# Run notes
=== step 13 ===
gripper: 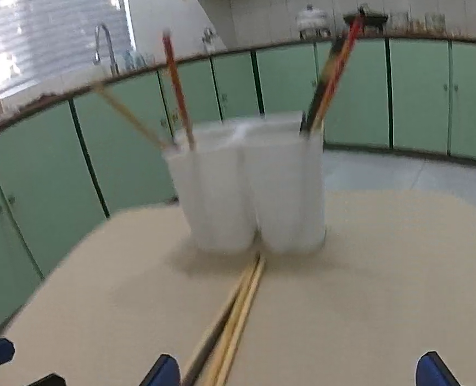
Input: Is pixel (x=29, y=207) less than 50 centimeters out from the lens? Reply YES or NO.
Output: NO.
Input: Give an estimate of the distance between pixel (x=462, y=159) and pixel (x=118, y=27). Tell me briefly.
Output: Straight-line distance, pixel (x=462, y=159) to pixel (x=118, y=27): 236 centimeters.
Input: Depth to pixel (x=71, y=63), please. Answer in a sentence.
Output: Seen from the camera, pixel (x=71, y=63) lies at a depth of 181 centimeters.
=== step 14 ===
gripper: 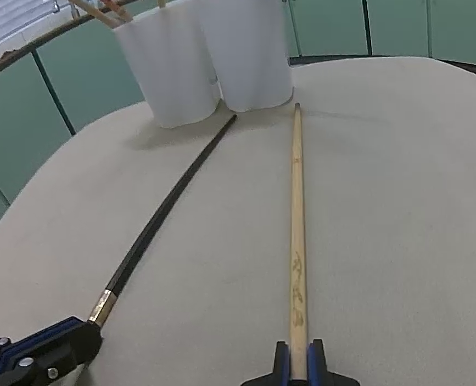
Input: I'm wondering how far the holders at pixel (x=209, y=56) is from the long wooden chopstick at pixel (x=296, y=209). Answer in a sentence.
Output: The long wooden chopstick at pixel (x=296, y=209) and the holders at pixel (x=209, y=56) are 19 centimeters apart.
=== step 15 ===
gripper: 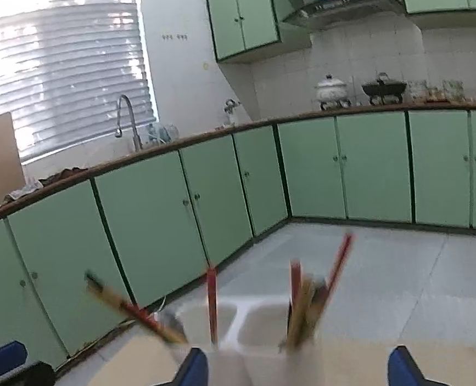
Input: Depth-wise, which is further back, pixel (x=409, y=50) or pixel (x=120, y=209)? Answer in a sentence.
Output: Depth comparison of pixel (x=409, y=50) and pixel (x=120, y=209): the farther is pixel (x=409, y=50).
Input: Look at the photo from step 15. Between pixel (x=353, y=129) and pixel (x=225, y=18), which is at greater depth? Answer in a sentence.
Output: Seen from the camera, of pixel (x=353, y=129) and pixel (x=225, y=18) the further one is pixel (x=225, y=18).
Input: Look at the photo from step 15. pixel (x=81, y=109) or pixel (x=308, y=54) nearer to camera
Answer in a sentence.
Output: Depth-wise, of pixel (x=81, y=109) and pixel (x=308, y=54), the nearer is pixel (x=81, y=109).
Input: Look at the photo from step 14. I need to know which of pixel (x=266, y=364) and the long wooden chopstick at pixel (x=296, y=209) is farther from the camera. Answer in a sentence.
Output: Comparing how far pixel (x=266, y=364) and the long wooden chopstick at pixel (x=296, y=209) are from the camera, the farther is the long wooden chopstick at pixel (x=296, y=209).
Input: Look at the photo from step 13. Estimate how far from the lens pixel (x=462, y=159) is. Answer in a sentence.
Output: The camera's distance to pixel (x=462, y=159) comes out to 169 centimeters.
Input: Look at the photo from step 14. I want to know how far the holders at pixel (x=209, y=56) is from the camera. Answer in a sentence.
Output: The holders at pixel (x=209, y=56) lie at roughly 30 centimeters from the camera.
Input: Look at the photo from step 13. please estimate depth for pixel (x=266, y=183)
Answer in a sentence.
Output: Pixel (x=266, y=183) lies at roughly 30 centimeters from the camera.
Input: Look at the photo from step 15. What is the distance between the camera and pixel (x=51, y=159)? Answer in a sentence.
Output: Relative to the camera, pixel (x=51, y=159) sits at a depth of 177 centimeters.
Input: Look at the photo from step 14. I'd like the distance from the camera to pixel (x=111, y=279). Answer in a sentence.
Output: Looking through the camera, pixel (x=111, y=279) is about 19 centimeters away.
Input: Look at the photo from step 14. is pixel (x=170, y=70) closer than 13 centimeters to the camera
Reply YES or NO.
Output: NO.
